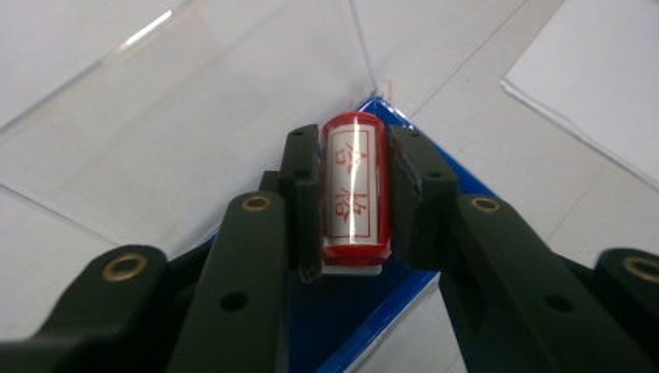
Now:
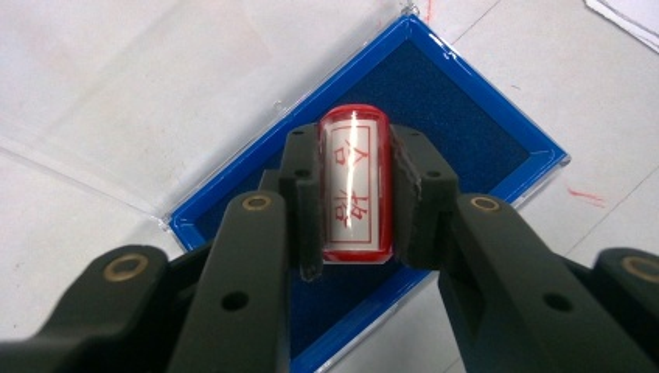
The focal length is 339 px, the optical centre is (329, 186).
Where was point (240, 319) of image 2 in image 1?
on the gripper
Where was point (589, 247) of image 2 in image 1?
hidden
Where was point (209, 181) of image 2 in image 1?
[212, 234]
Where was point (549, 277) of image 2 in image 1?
on the gripper
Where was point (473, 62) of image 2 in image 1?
[427, 132]
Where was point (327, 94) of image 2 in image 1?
hidden
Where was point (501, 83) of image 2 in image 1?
[450, 147]
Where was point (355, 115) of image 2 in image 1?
moved
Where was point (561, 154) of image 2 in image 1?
hidden
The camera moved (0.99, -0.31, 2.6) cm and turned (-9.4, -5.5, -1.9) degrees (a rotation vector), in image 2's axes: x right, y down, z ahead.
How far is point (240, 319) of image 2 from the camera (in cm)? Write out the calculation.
Same point in image 1: it moves with the camera, so can't triangulate
Depth: about 5.0 cm
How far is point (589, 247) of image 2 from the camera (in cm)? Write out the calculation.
Same point in image 1: hidden, so can't triangulate
Depth: about 12.8 cm
